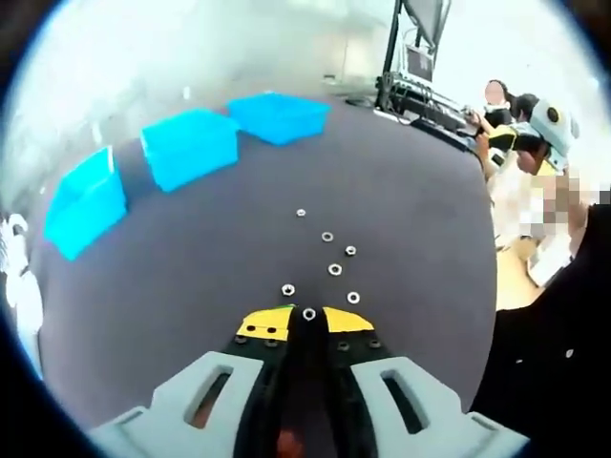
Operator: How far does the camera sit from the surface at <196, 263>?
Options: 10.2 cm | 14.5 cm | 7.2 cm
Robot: 14.5 cm
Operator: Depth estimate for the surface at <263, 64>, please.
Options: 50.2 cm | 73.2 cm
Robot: 50.2 cm
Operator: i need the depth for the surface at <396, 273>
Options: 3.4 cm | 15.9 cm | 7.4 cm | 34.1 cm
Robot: 15.9 cm
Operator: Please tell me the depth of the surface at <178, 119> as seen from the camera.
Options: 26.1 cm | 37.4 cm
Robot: 26.1 cm
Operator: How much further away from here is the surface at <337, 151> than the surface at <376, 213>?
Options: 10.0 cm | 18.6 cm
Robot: 10.0 cm
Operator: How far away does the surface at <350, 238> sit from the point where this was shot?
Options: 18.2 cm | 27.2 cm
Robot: 18.2 cm
